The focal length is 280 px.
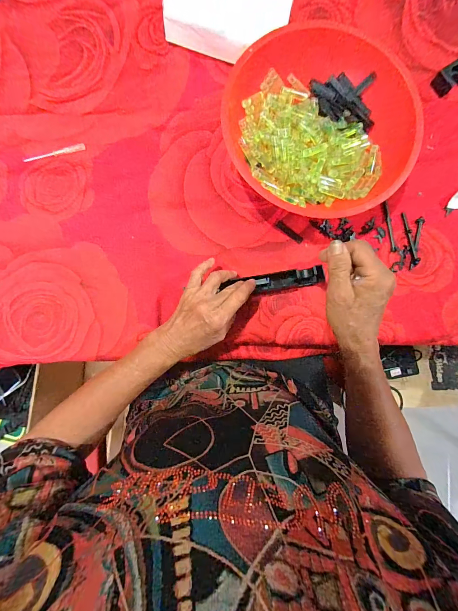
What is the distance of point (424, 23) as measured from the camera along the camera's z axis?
1.467 feet

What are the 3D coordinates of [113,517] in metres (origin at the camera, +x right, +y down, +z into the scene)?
(-0.081, 0.148, 0.196)

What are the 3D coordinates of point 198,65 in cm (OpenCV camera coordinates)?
(-4.5, -35.9, 42.0)

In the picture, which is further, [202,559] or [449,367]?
[449,367]

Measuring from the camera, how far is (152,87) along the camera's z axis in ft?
1.40

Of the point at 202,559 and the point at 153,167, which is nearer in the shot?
the point at 202,559

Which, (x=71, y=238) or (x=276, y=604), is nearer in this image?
(x=276, y=604)

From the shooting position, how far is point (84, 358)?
394 mm

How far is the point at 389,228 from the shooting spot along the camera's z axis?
42.1 centimetres

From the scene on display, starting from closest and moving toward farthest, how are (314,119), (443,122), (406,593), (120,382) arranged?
(406,593), (120,382), (314,119), (443,122)

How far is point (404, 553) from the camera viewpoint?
198 millimetres

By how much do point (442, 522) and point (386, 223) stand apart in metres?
0.37

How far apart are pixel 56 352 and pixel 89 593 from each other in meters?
0.31

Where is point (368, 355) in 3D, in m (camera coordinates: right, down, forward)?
(0.141, 0.051, 0.285)

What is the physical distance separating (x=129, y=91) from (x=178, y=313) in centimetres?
35.4

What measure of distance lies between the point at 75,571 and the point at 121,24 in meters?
0.65

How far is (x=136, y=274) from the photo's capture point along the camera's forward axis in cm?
40.3

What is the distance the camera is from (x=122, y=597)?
148mm

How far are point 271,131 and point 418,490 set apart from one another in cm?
46.8

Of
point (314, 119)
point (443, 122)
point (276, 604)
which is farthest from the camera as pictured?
point (443, 122)

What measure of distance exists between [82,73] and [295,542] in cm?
62.1

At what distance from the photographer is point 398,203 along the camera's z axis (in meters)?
0.43

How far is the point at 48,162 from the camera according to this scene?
0.41 m
